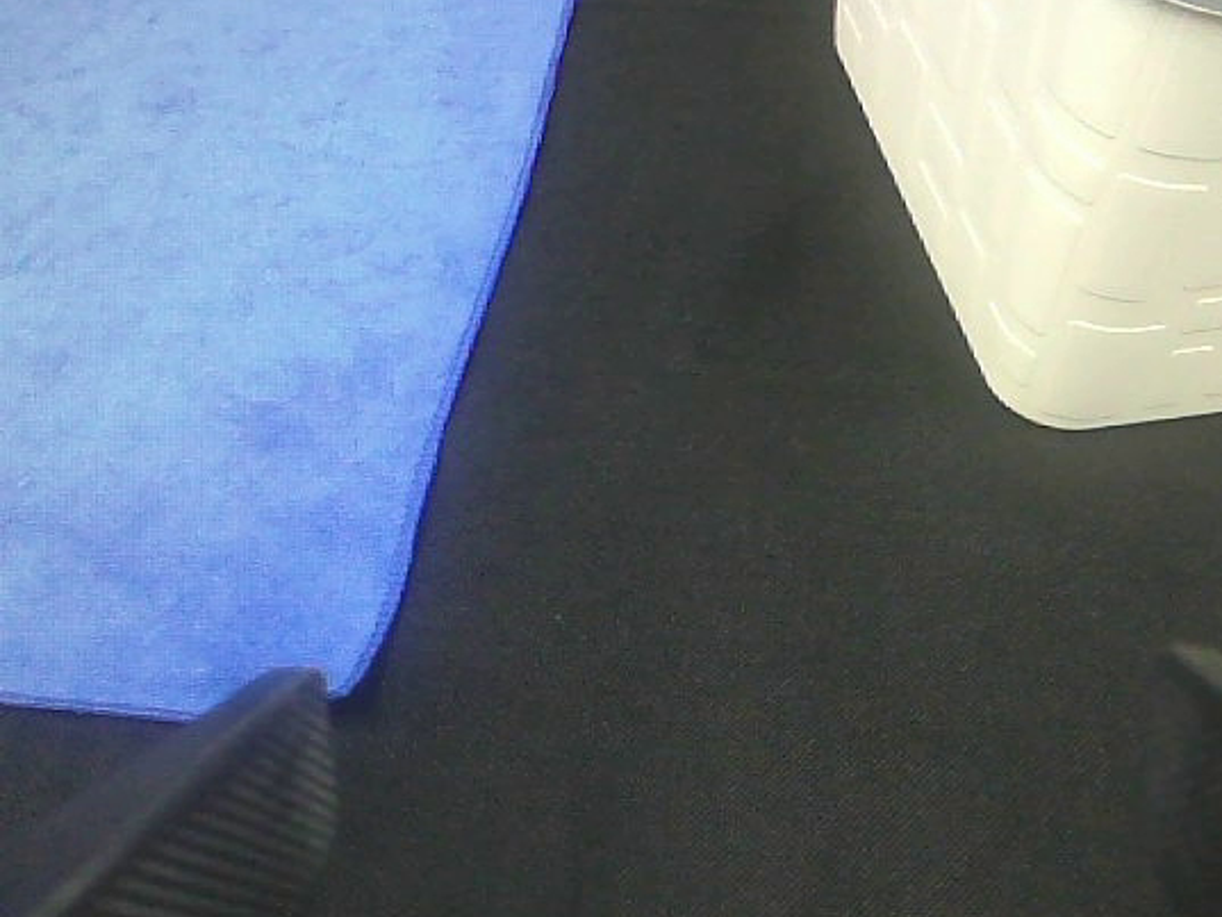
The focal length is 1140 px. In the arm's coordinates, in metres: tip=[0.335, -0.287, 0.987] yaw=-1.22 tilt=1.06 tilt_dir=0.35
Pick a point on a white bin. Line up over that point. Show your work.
White bin: pixel (1093, 215)
Spot straight below the gripper: below the picture
Error right in the picture ≈ 0.122 m
Error up in the picture ≈ 0.233 m
Picture right, in the arm's axes = (cos(yaw), sin(yaw)) = (cos(-1.22), sin(-1.22)) = (0.344, -0.939)
Picture up, in the arm's axes = (-sin(yaw), cos(yaw)) = (0.939, 0.344)
Move = error right × picture right + error up × picture up = 0.122 × (0.344, -0.939) + 0.233 × (0.939, 0.344) = (0.261, -0.034) m
Target = tip + move = (0.335, -0.287) + (0.261, -0.034) = (0.596, -0.321) m
Length of the move = √(0.261² + (-0.034)²) = 0.263 m
Lined up already (within 0.02 m)? 0.263 ≥ 0.02, so no
